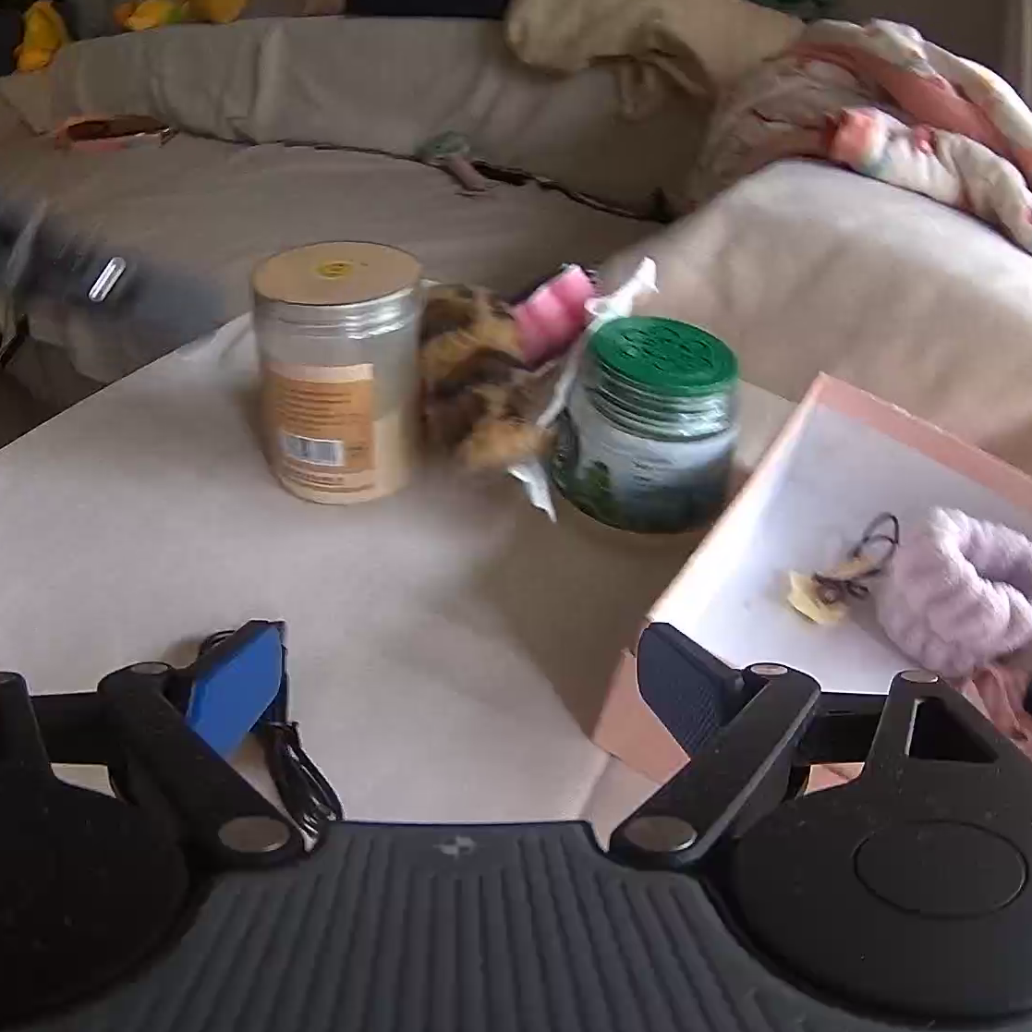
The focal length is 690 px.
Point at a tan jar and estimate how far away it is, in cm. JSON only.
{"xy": [336, 371], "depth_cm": 26.6}
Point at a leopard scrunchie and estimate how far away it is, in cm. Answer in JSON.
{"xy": [470, 390], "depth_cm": 26.3}
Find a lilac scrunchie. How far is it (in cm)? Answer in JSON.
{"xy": [974, 593], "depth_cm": 20.5}
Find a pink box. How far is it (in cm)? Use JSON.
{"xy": [724, 533], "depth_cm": 21.5}
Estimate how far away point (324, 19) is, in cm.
110.2
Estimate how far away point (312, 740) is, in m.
0.21
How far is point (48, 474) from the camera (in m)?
0.32
